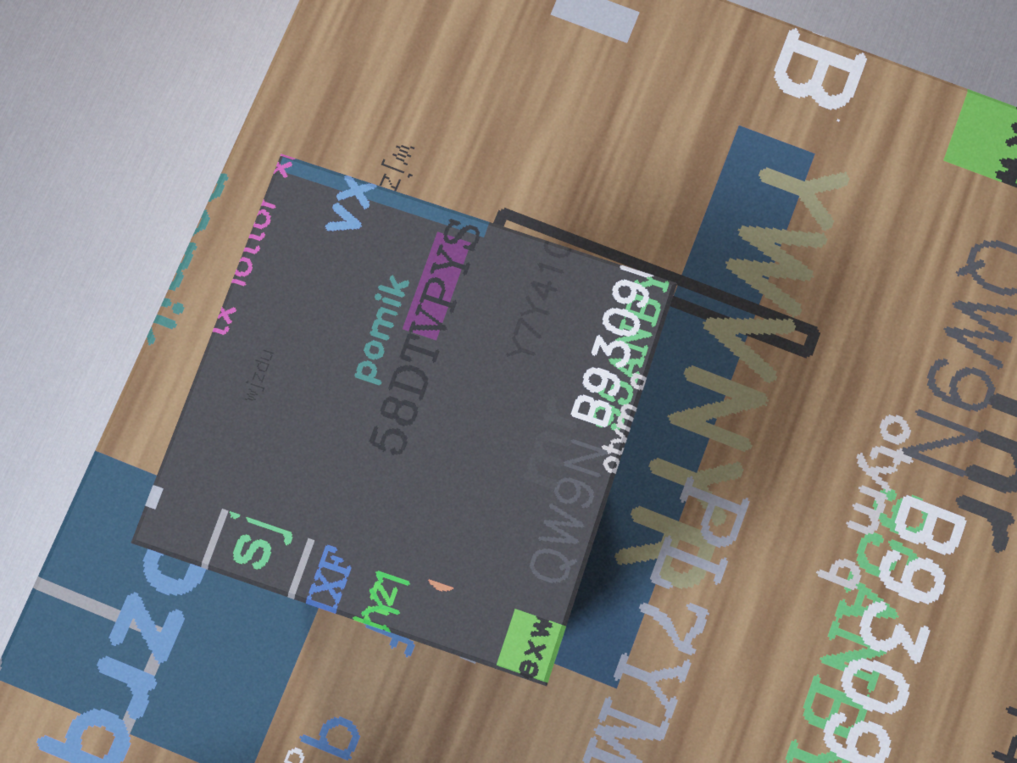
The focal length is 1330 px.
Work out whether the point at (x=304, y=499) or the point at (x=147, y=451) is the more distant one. the point at (x=147, y=451)
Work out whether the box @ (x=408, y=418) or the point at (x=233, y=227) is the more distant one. the point at (x=233, y=227)
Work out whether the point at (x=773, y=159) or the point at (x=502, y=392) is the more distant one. the point at (x=773, y=159)
